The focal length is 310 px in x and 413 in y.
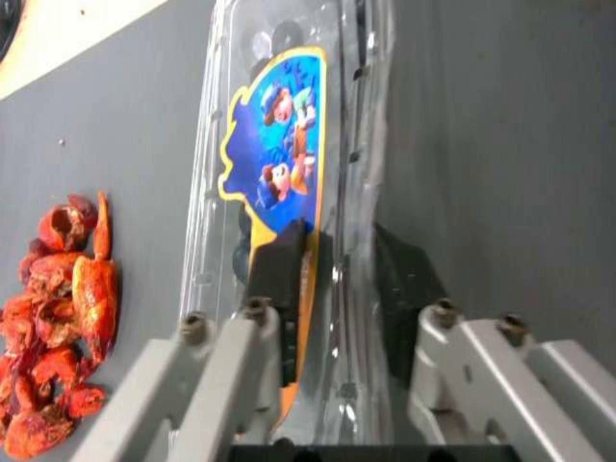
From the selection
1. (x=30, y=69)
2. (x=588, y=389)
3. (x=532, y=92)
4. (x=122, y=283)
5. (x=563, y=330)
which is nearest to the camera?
(x=588, y=389)

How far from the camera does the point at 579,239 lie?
10.9cm

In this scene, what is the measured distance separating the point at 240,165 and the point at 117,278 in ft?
0.452

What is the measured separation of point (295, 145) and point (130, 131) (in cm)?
18.9

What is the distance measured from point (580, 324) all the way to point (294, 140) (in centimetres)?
11.7

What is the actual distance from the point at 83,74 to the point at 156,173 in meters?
0.183

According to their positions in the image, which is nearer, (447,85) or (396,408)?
(396,408)

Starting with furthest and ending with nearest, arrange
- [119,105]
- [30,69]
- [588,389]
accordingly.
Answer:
[30,69] > [119,105] > [588,389]

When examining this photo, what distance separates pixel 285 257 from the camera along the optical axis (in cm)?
10.4

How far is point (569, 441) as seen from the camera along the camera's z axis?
5.1 centimetres

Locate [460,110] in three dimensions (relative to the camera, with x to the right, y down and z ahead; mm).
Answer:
(69, -41, 138)

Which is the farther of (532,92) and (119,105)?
(119,105)

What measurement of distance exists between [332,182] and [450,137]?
2.17 inches

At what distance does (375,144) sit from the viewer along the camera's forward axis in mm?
142

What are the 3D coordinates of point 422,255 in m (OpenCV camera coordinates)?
(0.039, 0.006, 0.104)

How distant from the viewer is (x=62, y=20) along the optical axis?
388mm

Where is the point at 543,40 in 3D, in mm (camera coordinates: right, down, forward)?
(99, -61, 129)

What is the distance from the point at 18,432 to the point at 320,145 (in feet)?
0.775

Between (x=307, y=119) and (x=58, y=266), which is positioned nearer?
(x=307, y=119)

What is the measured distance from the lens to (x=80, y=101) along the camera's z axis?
315mm

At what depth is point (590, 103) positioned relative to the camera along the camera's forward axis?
0.116 m

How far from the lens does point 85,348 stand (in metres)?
0.222

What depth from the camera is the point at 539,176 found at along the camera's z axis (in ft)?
0.390
